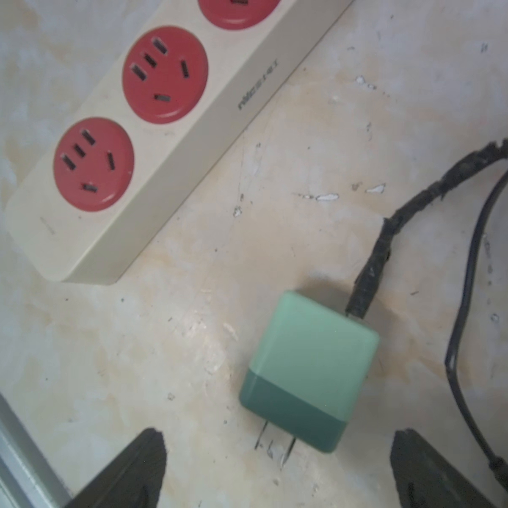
### The arm nudges the mint-green cube-shaped charger plug directly toward the power strip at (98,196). In which image direction does the mint-green cube-shaped charger plug move, right or left?
Left

### Coming at the power strip from the same side as the mint-green cube-shaped charger plug: is that the right or left in the camera image?
Right

### Scanning the photo from top to bottom, which of the mint-green cube-shaped charger plug or the power strip would you reach last?
The mint-green cube-shaped charger plug

### If pixels are streamed from the bottom row upward, does the mint-green cube-shaped charger plug arrive before the power strip?
Yes

